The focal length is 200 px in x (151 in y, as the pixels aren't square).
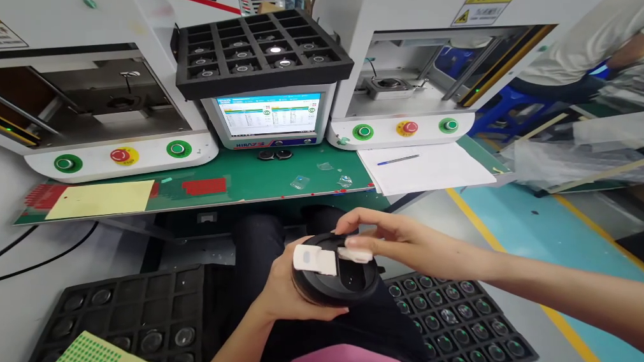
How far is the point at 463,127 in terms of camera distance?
649 mm

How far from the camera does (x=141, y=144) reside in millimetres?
437

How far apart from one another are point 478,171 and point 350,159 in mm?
337

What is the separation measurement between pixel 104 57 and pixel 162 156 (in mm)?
265

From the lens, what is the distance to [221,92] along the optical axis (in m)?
0.340

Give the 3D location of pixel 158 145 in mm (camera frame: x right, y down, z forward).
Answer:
(-407, -118, 449)

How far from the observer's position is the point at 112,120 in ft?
1.391

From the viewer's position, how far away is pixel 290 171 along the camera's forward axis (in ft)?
1.721

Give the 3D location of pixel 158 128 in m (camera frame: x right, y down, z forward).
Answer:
(-0.427, -0.184, 0.471)

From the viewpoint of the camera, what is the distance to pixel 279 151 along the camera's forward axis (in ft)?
1.830

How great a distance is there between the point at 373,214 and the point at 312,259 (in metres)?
0.084

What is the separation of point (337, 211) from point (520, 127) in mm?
1618

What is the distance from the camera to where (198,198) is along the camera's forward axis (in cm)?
44.8

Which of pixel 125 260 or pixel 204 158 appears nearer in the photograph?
pixel 204 158

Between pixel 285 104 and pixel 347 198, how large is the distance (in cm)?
70.8

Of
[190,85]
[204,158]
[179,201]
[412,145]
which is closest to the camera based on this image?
[190,85]

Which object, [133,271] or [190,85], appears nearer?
[190,85]

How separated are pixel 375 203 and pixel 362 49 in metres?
0.849

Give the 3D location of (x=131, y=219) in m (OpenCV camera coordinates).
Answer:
(-0.636, 0.173, 0.594)

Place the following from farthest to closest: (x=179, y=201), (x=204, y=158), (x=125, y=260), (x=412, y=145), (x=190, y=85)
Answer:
(x=125, y=260) → (x=412, y=145) → (x=204, y=158) → (x=179, y=201) → (x=190, y=85)

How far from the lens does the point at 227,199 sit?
460 millimetres

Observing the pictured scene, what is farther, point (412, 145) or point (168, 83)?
point (412, 145)

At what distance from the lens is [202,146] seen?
1.559ft
